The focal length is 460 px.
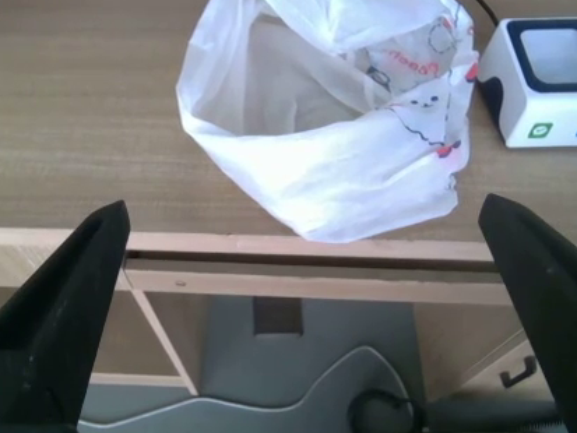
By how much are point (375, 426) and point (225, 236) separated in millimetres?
728

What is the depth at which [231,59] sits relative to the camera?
39.6 centimetres

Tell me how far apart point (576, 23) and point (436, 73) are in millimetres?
125

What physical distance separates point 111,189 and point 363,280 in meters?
0.26

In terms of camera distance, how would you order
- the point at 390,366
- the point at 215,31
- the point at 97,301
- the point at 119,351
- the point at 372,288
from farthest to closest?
the point at 390,366
the point at 119,351
the point at 372,288
the point at 215,31
the point at 97,301

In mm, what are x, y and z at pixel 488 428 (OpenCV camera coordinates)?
(405, 432, 950)

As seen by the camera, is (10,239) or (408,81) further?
(408,81)

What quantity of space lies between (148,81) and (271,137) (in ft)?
0.78

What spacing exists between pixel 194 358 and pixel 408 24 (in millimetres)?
702

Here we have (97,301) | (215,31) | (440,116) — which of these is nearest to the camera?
(97,301)

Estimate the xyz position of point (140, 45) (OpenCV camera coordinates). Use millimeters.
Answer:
(-165, -189, 510)

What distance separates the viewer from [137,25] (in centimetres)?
53.1

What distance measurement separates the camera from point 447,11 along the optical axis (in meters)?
0.47

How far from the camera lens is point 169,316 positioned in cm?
67.8

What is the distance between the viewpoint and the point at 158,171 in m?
0.41

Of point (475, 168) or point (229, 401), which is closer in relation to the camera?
point (475, 168)

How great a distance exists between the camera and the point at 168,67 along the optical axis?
490 millimetres

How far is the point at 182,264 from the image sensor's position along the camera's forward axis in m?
0.46

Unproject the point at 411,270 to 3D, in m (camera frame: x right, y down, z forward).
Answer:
(0.121, 0.055, 0.469)

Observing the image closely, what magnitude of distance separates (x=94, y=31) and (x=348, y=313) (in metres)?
0.79

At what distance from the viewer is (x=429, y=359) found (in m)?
0.95

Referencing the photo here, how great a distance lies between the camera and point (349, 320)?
106.6 centimetres

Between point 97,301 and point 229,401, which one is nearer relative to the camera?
point 97,301
